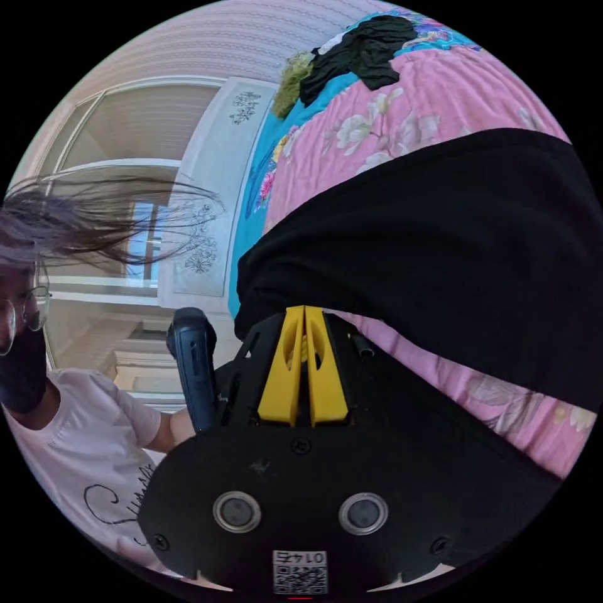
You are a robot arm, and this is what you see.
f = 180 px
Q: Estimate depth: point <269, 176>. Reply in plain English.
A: The camera is 78.6 centimetres from point <269, 176>.
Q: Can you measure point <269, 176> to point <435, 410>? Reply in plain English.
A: Looks like 110.6 centimetres.
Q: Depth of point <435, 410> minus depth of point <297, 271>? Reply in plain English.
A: About -23.6 centimetres.
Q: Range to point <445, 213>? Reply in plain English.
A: Estimated at 14.6 centimetres.
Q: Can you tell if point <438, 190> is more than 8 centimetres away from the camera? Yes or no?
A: Yes.
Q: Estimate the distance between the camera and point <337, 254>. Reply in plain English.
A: Approximately 29.3 centimetres.
